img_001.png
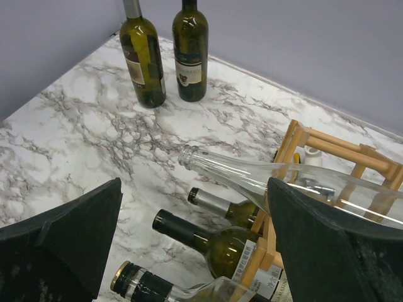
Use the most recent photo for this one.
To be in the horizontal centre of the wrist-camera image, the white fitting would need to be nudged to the left.
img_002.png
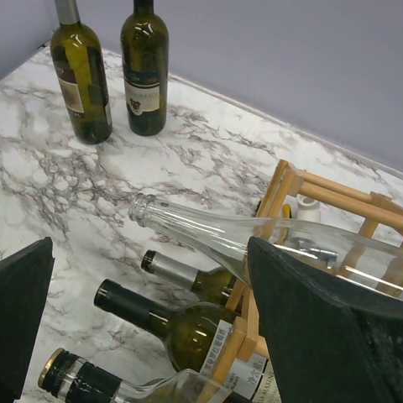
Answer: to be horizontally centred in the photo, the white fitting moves left.
